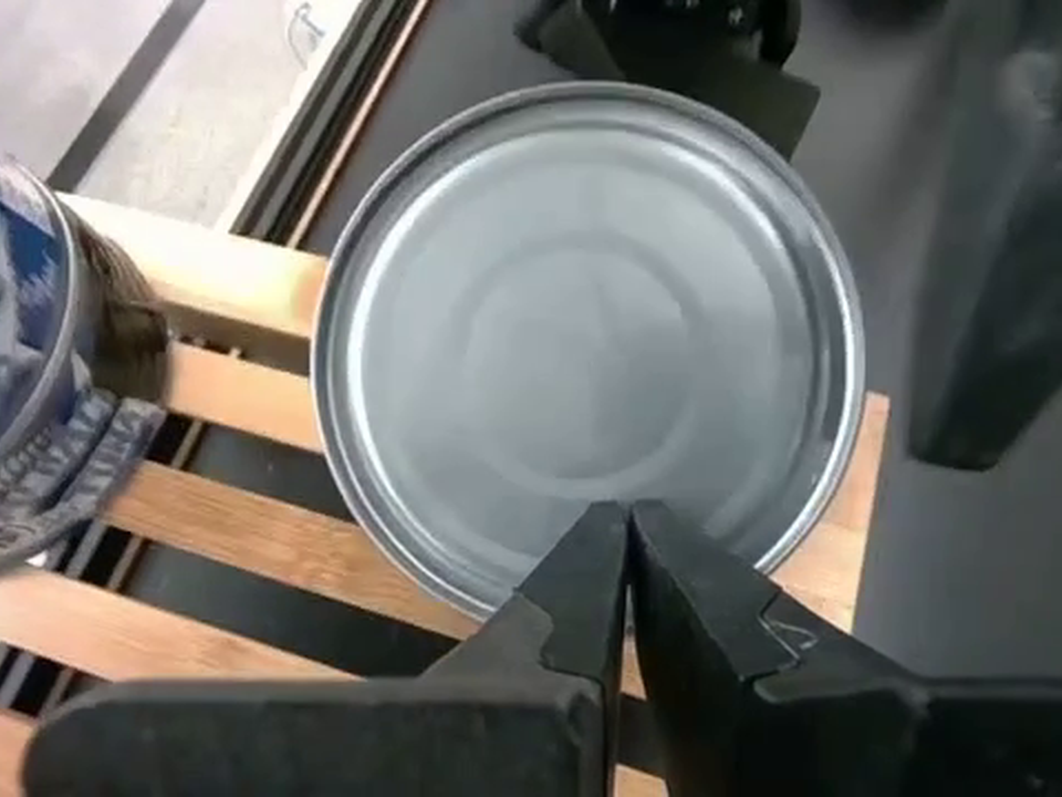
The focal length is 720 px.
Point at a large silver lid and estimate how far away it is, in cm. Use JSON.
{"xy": [587, 335], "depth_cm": 11.6}
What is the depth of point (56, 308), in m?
0.124
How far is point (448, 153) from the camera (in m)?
0.113
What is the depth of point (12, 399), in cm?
11.8
